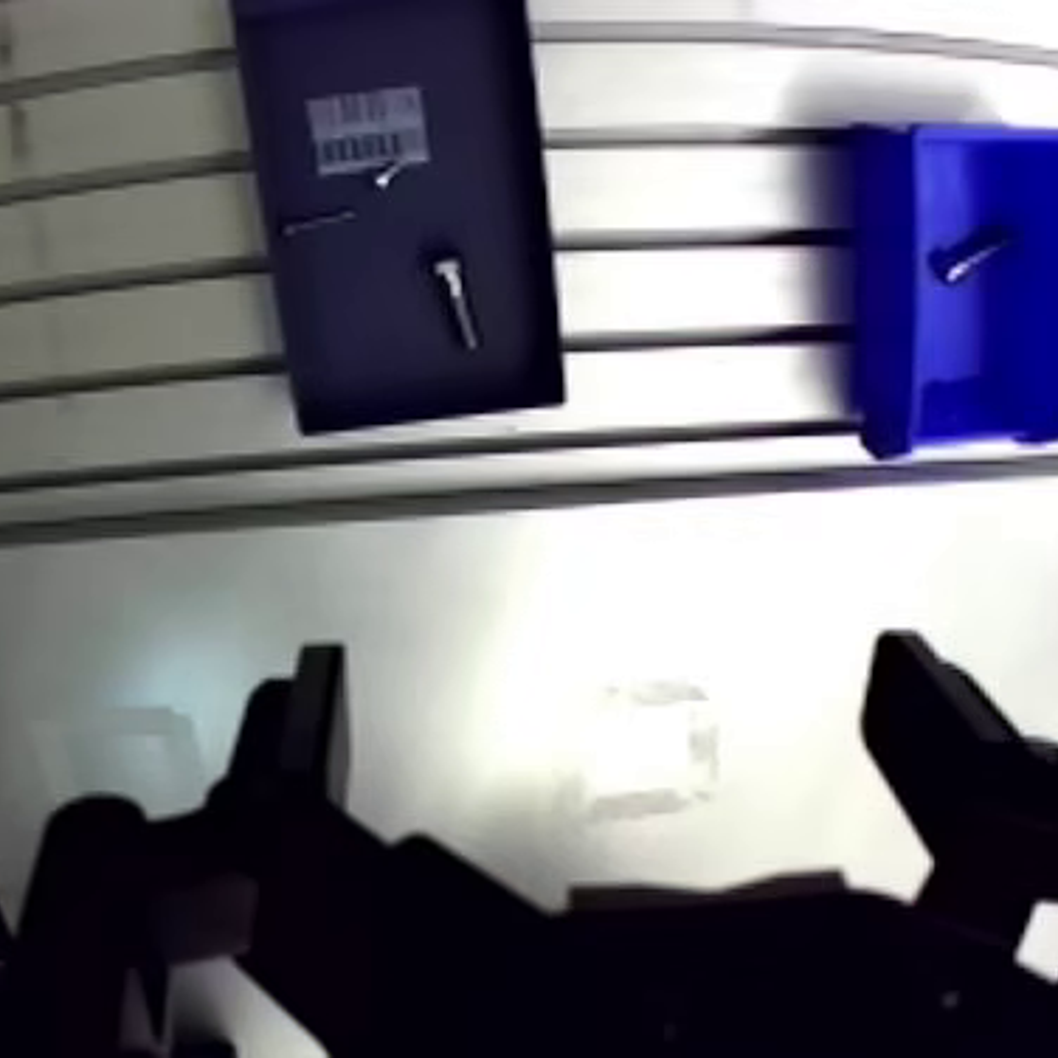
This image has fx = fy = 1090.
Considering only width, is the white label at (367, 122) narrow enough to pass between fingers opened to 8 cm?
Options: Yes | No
Yes
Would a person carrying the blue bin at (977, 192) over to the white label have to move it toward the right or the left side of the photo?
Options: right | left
left
